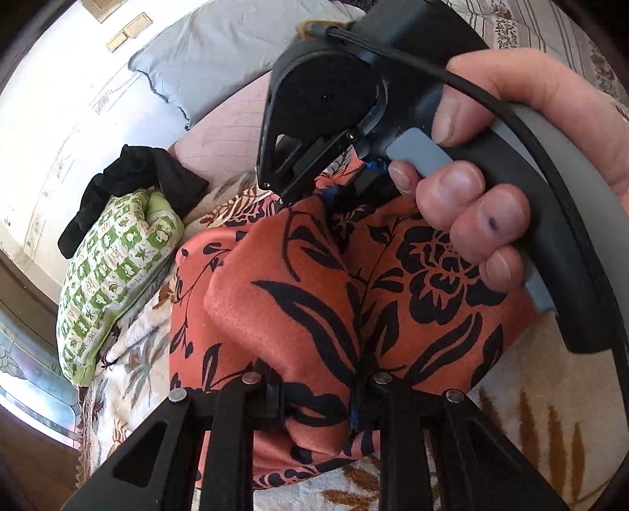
Estimate how far from the lens pixel <133, 332> is. In centimeters, please.
Answer: 31.5
So how far away from us is pixel <353, 394> in this picture (centimeters)?
Answer: 8.0
Does pixel <160, 134> or pixel <289, 68> sit farther from the camera?
Answer: pixel <160, 134>
What is the Euclidean distance between pixel <353, 394> and pixel <311, 392> (centimeters)?
Answer: 1.6
